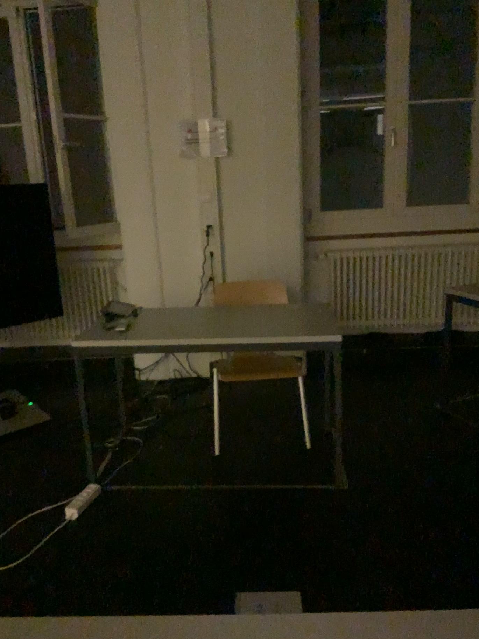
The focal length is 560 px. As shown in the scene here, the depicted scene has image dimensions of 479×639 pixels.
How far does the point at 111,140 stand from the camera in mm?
3596

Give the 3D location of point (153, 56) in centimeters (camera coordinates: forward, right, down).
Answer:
(346, -53, -163)

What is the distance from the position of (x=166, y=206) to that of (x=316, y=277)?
129 centimetres

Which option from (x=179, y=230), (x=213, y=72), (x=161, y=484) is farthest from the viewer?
(x=179, y=230)

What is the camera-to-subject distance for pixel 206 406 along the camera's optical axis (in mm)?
3543

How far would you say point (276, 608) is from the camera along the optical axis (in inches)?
73.4

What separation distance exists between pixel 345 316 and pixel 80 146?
2.34 metres

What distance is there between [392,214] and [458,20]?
4.52ft

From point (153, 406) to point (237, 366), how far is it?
2.91 ft

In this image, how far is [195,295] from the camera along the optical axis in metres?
3.78

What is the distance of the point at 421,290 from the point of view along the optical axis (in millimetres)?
4148

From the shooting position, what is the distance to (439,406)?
3.31m

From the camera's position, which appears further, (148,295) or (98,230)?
(98,230)

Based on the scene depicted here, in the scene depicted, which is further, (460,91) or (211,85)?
(460,91)

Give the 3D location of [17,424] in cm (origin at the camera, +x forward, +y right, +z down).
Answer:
(335, -133, 63)

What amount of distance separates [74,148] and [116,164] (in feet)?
2.27

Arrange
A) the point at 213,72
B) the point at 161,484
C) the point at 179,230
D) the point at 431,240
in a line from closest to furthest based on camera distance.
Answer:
1. the point at 161,484
2. the point at 213,72
3. the point at 179,230
4. the point at 431,240

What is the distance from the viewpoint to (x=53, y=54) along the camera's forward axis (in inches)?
156

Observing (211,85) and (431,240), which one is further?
(431,240)

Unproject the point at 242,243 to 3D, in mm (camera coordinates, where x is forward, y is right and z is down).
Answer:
(3754, 22, -511)

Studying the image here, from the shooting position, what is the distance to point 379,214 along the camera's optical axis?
4.18 metres

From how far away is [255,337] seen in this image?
8.24 feet

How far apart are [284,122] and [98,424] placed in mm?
2176
